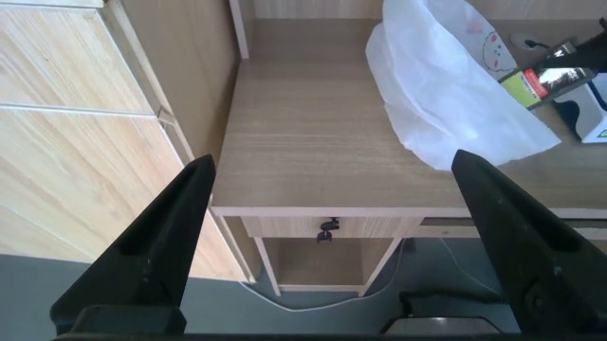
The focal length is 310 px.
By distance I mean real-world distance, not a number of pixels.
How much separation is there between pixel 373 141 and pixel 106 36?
0.360 metres

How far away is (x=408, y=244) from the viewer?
1.130 meters

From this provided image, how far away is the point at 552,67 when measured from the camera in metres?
0.400

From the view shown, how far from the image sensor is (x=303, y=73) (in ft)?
1.894

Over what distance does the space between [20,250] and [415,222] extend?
122.8 centimetres

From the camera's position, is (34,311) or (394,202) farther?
(34,311)

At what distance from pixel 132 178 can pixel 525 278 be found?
0.527m

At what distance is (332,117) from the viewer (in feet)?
1.694

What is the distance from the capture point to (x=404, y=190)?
44.3 centimetres

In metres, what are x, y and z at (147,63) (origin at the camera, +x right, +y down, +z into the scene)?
(-0.160, -0.121, 0.331)

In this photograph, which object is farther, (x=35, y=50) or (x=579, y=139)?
(x=579, y=139)

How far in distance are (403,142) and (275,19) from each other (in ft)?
1.369

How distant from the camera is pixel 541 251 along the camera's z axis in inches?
3.14

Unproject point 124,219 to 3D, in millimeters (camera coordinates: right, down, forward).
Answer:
(-358, 83, 648)

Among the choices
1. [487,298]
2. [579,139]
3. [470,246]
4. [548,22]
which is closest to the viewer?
[579,139]

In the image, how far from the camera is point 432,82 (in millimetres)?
429

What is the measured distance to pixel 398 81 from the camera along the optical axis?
1.491 ft

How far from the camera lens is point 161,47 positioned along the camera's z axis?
351 mm

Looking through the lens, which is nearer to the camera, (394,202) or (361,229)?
(394,202)

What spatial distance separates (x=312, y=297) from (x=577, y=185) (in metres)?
0.779

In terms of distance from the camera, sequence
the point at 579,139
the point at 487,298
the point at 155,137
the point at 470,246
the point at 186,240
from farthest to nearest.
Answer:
the point at 470,246 > the point at 487,298 > the point at 579,139 > the point at 155,137 > the point at 186,240

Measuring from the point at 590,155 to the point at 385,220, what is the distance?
327mm

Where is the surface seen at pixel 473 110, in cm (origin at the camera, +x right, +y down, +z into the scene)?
(23.0, -9.1, 41.7)
